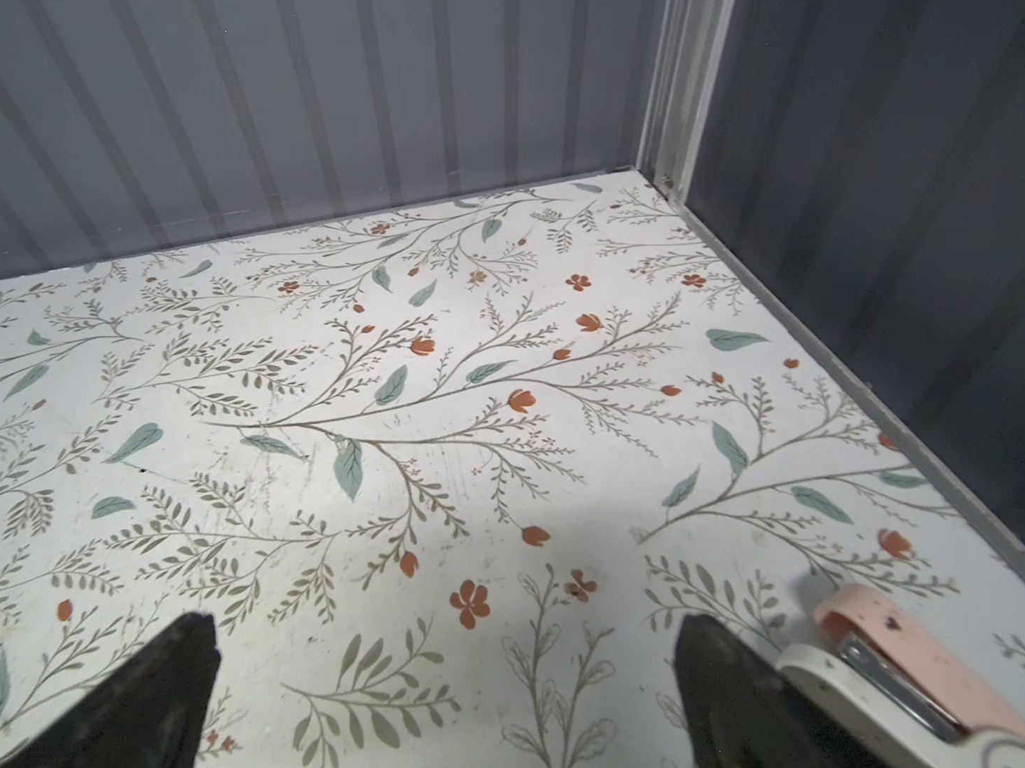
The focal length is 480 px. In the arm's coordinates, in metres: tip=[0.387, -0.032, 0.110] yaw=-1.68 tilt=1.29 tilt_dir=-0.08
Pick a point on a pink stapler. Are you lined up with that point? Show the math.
Pink stapler: pixel (892, 686)
Going straight down, the gripper lands at: (468, 754)
Error right in the picture ~ 0.131 m
Error up in the picture ~ 0.008 m
Picture right, in the arm's axes = (cos(yaw), sin(yaw)) = (cos(-1.68), sin(-1.68)) = (-0.109, -0.994)
Picture up, in the arm's axes = (-sin(yaw), cos(yaw)) = (0.994, -0.109)
Move = error right * picture right + error up * picture up = 0.131 * (-0.109, -0.994) + 0.008 * (0.994, -0.109) = (-0.006, -0.131) m
New position = tip + move = (0.387, -0.032) + (-0.006, -0.131) = (0.381, -0.163) m
Length of the move = sqrt((-0.006)**2 + (-0.131)**2) = 0.131 m
Lined up (within 0.02 m)? 0.131 >= 0.02, so no
